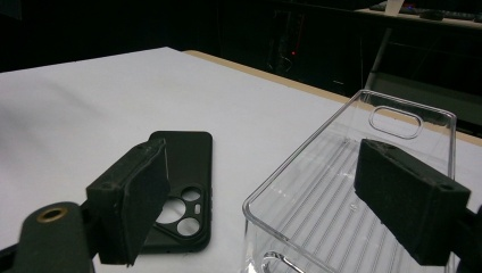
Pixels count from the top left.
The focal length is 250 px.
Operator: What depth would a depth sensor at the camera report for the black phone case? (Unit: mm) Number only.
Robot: 277
